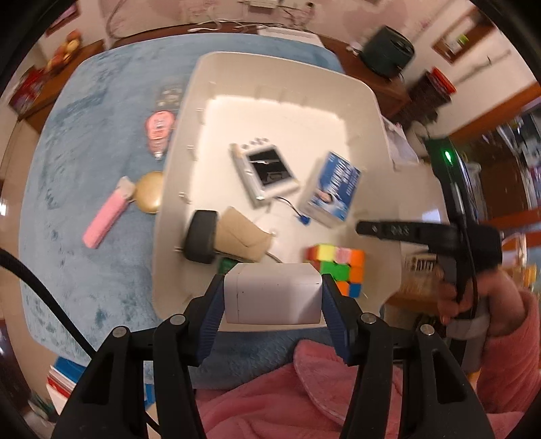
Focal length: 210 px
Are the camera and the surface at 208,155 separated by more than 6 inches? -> Yes
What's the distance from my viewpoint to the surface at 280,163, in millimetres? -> About 245 millimetres
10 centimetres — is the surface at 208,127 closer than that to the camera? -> No
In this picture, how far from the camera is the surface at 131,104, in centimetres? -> About 24.3 centimetres
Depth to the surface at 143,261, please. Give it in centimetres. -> About 22.1 centimetres
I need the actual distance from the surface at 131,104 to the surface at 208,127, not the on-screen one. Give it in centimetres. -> About 15.7 centimetres
